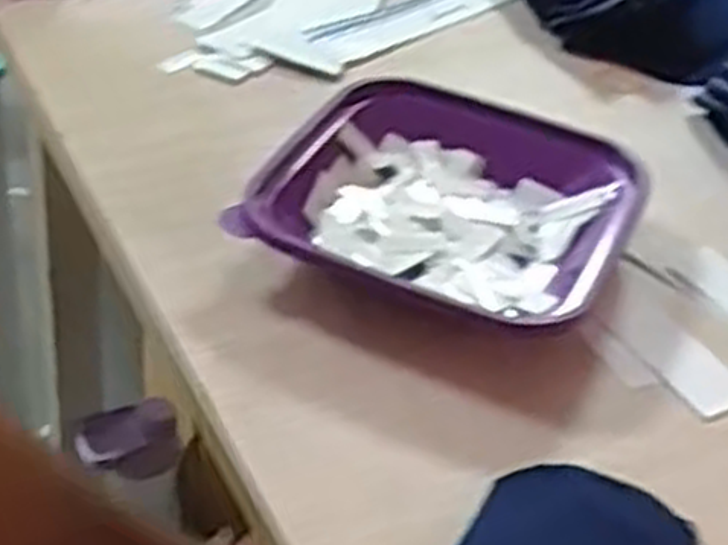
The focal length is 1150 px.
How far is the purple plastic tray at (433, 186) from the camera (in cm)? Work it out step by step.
Edges: (282, 146), (617, 256)
Actual size: about 19.1 cm
Size in the image = sqrt((617 - 282)^2 + (256 - 146)^2) = 353 px
Distance from the camera = focal length * actual size / size in the image = 1150 * 19.1 / 353 = 62.2 cm
